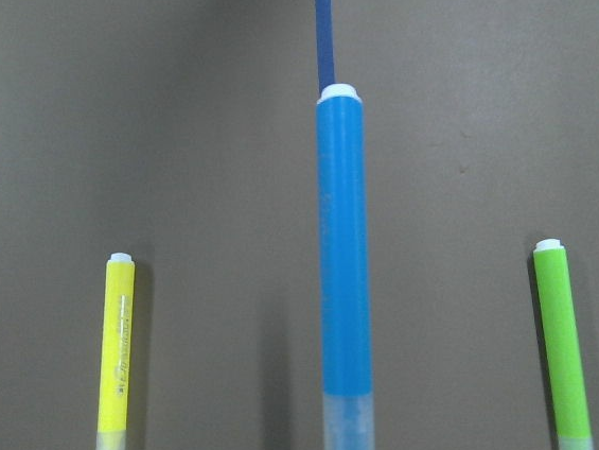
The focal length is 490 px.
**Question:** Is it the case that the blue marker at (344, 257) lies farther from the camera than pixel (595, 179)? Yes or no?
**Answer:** No

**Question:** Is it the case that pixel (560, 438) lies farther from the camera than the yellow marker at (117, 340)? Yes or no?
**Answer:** No

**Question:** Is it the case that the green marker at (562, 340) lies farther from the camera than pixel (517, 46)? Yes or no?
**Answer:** No

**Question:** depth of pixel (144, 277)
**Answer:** 29.3 cm, roughly.

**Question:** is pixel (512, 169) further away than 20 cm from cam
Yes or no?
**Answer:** Yes

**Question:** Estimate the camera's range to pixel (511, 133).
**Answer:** Around 28.0 cm.

